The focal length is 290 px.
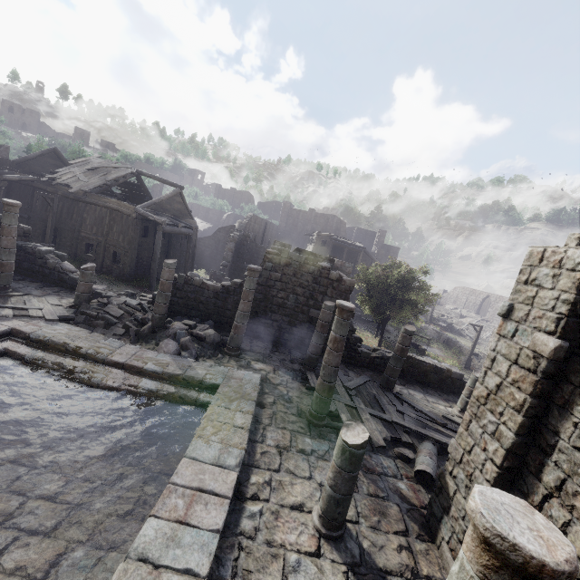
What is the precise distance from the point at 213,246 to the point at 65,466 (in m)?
34.6

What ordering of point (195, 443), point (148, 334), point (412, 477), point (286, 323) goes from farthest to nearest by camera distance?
point (286, 323) → point (148, 334) → point (412, 477) → point (195, 443)

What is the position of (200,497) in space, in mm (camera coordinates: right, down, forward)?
(-1671, 3894, 5430)

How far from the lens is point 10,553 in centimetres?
440

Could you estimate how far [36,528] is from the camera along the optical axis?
4.79 metres

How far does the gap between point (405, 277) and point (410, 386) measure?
12284 millimetres

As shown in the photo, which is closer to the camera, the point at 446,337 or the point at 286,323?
the point at 286,323

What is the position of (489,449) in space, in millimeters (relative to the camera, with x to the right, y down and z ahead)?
(3714, 2973, 5391)

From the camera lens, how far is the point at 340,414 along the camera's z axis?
32.4ft

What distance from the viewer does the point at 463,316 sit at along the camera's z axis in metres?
51.9

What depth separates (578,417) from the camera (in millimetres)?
4355

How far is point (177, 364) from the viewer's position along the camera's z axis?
10062 millimetres

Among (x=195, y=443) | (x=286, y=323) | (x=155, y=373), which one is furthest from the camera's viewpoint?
(x=286, y=323)

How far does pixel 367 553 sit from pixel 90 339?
401 inches

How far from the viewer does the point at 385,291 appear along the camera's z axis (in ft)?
89.5

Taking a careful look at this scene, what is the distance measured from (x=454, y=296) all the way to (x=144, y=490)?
63129 mm

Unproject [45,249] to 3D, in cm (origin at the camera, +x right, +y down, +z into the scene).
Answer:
(-1251, -207, 1485)

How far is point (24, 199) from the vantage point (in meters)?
23.5

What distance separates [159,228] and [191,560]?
21.1 meters

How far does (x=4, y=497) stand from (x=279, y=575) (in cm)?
500

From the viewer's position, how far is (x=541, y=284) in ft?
16.9

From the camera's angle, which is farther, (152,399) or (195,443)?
(152,399)
